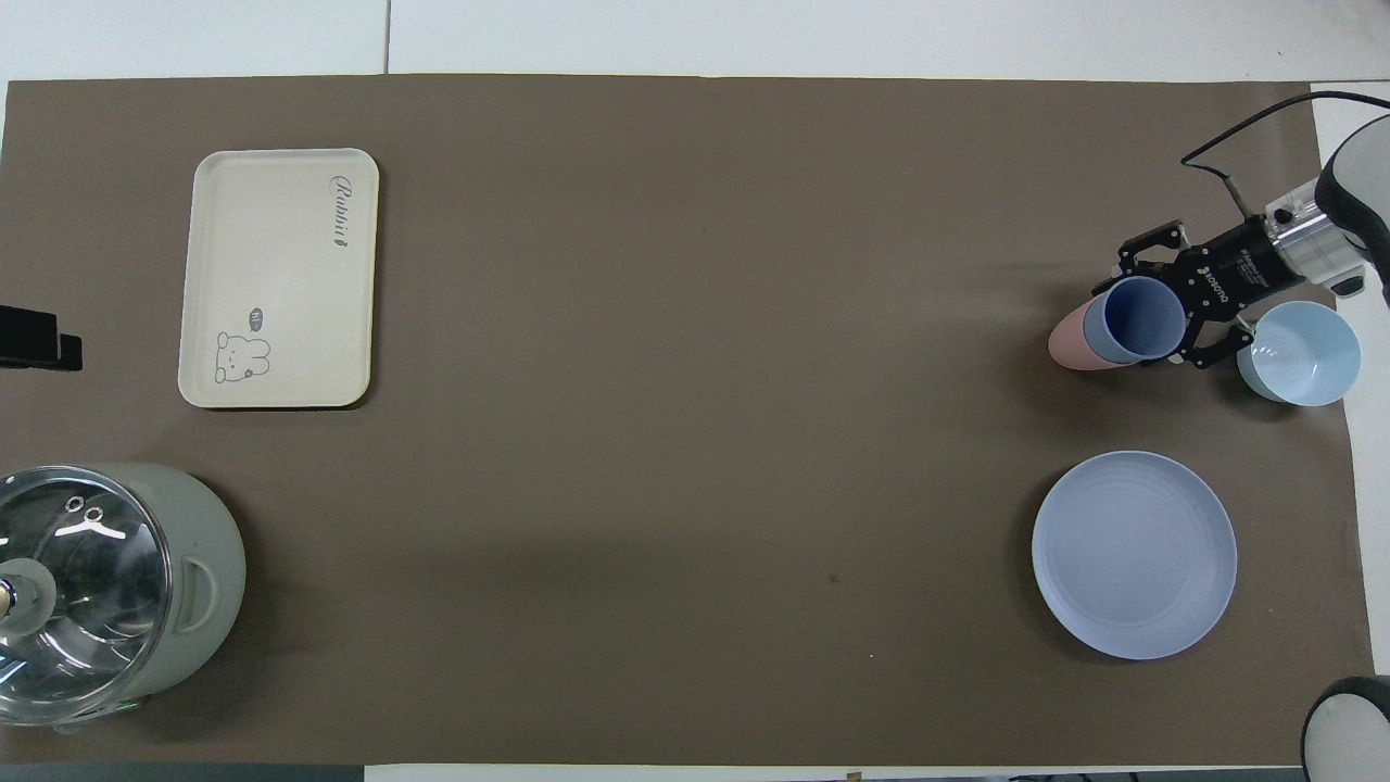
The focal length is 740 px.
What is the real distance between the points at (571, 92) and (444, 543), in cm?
55.2
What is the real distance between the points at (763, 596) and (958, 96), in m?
0.636
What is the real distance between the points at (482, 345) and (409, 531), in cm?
22.6
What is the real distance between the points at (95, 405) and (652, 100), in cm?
73.4
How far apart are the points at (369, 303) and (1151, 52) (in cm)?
98.4
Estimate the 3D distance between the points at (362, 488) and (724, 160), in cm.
56.6
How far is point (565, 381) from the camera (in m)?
0.858
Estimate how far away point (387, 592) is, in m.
0.828
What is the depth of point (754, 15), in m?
0.915
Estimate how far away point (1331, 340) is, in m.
0.842
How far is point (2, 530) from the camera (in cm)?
76.7
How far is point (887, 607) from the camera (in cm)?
83.3
